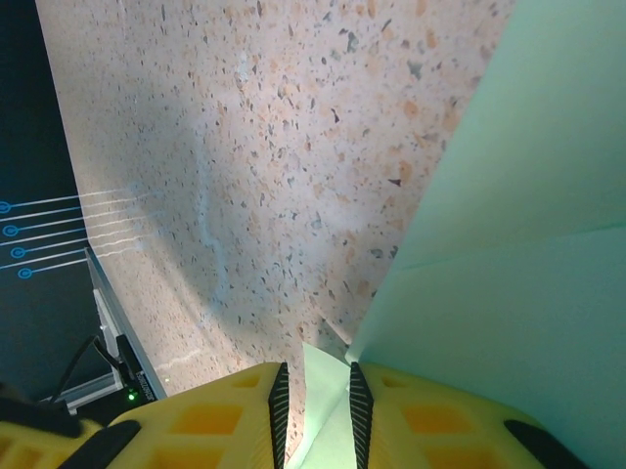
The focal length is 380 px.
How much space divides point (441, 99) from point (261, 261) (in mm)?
83

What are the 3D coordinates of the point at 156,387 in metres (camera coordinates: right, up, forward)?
(-0.155, -0.147, 0.375)

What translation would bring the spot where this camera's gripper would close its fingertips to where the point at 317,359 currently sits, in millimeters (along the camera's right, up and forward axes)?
(0, -2, 22)

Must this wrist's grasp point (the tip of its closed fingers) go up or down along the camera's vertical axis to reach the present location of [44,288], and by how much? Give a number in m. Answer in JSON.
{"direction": "down", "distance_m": 0.044}

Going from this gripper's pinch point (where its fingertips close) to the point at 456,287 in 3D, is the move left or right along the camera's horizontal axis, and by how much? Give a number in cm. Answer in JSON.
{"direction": "right", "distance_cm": 2.4}

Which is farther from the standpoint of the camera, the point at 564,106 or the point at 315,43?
the point at 315,43

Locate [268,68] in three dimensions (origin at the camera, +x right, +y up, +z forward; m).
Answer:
(-0.012, 0.045, 0.101)

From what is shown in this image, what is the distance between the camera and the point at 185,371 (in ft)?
0.86

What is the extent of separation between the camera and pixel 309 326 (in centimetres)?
11.5

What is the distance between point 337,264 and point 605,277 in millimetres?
57

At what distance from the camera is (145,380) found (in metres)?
0.42

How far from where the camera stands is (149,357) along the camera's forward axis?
0.37 m

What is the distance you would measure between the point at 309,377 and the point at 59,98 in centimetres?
49.1

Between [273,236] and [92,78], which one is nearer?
[273,236]

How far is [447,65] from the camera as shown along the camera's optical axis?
0.202 feet

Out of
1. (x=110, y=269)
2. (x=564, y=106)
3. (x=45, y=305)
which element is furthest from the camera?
(x=45, y=305)

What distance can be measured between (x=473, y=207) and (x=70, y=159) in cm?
56.0

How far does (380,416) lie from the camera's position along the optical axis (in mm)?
63

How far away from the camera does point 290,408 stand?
140 mm

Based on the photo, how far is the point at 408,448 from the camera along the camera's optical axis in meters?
0.06

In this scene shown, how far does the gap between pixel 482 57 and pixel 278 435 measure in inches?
3.10

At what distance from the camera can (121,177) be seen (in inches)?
10.78

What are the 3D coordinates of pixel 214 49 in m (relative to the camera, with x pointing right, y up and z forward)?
(-0.032, 0.060, 0.121)

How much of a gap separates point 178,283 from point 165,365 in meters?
0.13

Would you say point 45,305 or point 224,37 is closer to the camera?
point 224,37

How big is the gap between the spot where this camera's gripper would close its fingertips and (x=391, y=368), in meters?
0.02

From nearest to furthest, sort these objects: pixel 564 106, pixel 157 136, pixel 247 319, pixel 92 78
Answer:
pixel 564 106 → pixel 247 319 → pixel 157 136 → pixel 92 78
